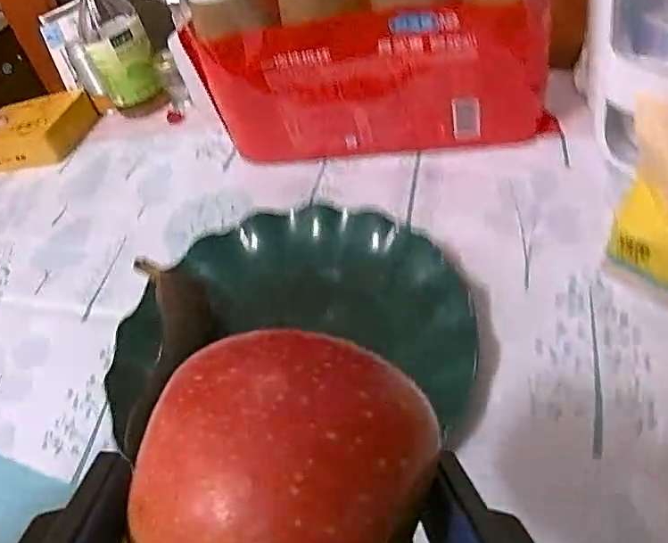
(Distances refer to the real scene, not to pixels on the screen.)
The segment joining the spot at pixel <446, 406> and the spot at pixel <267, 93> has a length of 27.9 cm.
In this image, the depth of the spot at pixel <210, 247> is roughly 40.5 cm.
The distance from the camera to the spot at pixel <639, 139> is 32.0 cm.
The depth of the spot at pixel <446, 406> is 28.8 cm.
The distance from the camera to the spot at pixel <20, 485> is 32.1 cm.
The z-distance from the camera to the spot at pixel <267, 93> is 42.1 cm.
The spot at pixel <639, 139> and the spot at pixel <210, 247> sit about 32.1 cm from each other.
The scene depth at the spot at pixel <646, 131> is 31.6 cm.
